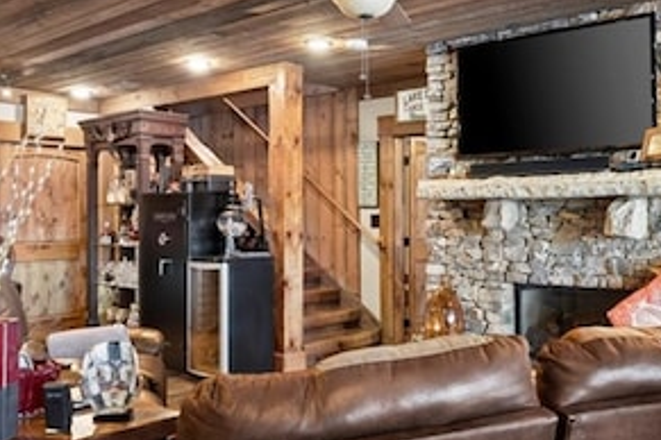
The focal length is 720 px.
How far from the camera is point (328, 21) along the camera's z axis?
462cm

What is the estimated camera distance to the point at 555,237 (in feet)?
15.2

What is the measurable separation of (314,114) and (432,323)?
9.20ft

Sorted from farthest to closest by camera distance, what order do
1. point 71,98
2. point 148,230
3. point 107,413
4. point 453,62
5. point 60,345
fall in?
1. point 71,98
2. point 148,230
3. point 453,62
4. point 60,345
5. point 107,413

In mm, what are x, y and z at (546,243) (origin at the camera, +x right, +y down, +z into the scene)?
(1442, 157, 4687)

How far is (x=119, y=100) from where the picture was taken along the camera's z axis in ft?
24.9

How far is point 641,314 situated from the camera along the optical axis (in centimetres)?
359

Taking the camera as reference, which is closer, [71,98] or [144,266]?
[144,266]

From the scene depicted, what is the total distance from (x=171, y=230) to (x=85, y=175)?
1.96m

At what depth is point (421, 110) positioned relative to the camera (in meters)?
6.11

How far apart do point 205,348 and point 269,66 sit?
2.30 m

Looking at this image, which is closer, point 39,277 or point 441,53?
point 441,53

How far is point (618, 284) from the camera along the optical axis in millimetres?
4330

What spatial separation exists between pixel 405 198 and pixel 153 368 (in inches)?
138

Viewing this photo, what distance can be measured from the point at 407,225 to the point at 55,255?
3473mm

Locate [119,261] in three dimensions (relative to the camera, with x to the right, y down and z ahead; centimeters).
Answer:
(-196, 39, 703)

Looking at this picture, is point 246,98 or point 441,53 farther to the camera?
point 246,98

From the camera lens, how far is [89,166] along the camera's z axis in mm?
7263

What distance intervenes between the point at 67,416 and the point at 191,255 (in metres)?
3.93

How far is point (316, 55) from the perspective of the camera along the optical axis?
565 cm

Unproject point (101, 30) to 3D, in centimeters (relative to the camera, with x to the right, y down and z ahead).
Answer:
(-152, -128, 501)

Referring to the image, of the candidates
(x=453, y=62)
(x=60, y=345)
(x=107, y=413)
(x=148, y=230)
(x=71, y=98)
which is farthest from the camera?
(x=71, y=98)

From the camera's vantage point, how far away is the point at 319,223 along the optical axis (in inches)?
283
